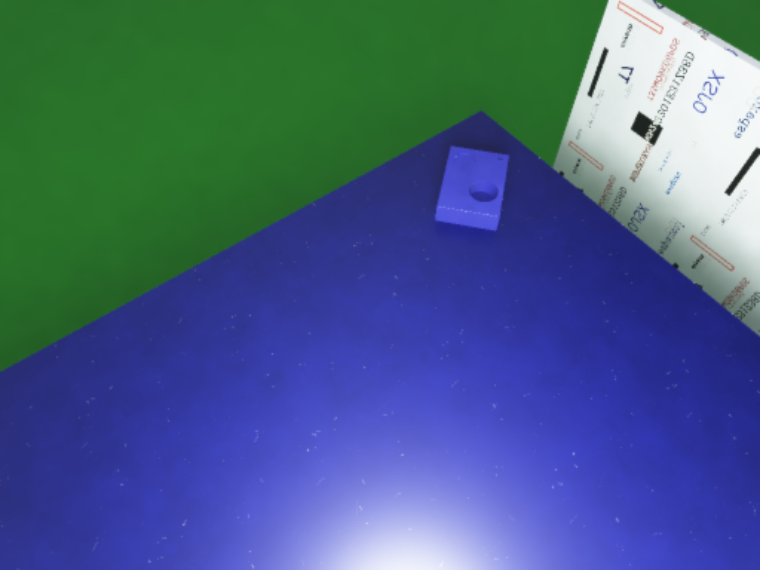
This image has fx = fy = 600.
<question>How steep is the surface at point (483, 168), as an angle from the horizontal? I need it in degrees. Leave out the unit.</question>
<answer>1</answer>
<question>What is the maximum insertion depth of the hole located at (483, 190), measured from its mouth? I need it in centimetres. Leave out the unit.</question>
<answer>3.0</answer>
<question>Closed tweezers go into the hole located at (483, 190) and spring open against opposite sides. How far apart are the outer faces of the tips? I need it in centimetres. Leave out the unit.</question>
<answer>5.2</answer>
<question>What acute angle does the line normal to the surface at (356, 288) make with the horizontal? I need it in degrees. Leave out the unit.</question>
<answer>90</answer>
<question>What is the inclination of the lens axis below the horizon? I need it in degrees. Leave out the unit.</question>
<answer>57</answer>
